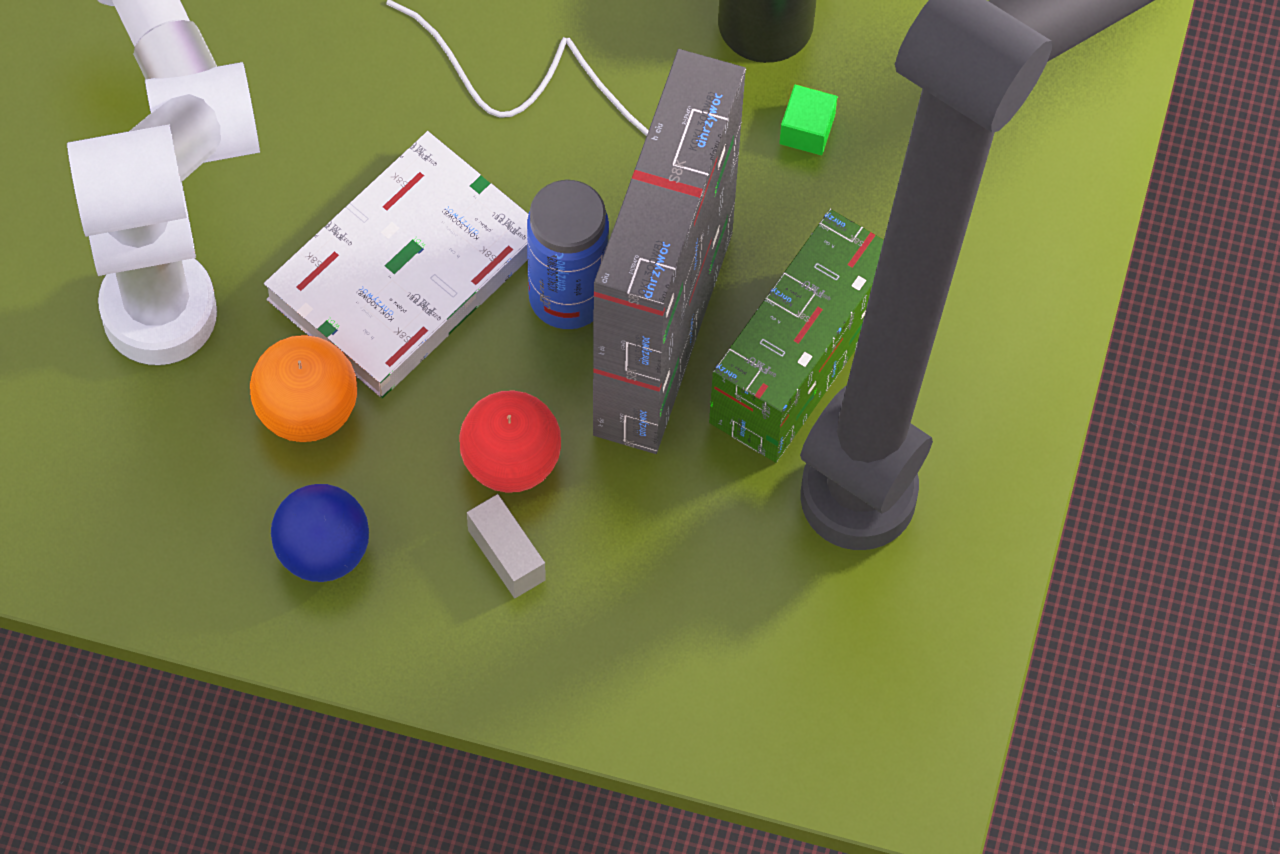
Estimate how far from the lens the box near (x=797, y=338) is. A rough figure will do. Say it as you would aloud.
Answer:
two hundred eighty-five centimetres
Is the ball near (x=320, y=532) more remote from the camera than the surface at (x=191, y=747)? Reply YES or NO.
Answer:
NO
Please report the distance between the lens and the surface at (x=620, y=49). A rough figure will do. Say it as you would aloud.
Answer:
three hundred six centimetres
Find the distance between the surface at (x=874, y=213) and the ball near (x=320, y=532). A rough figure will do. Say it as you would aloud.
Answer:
fifty-three centimetres
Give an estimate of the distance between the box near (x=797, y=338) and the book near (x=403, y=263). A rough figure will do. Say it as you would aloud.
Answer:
thirty-three centimetres
